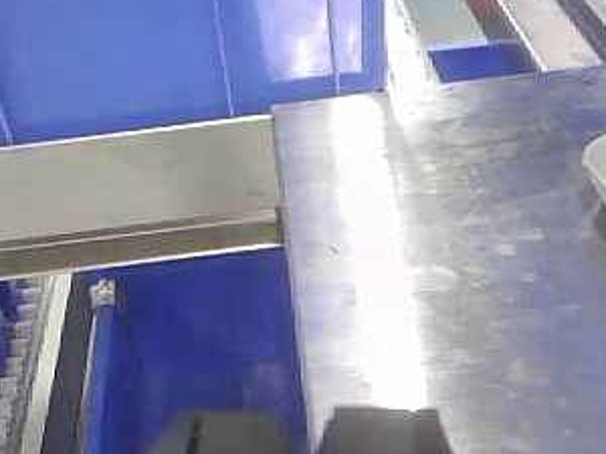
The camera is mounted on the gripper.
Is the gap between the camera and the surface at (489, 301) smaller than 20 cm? no
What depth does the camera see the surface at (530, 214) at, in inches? 16.9 in
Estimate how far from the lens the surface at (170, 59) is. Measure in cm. 56.0 cm
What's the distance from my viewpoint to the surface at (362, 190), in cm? 46.8 cm
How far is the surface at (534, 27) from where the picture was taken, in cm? 66.9 cm
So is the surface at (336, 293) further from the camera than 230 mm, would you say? yes
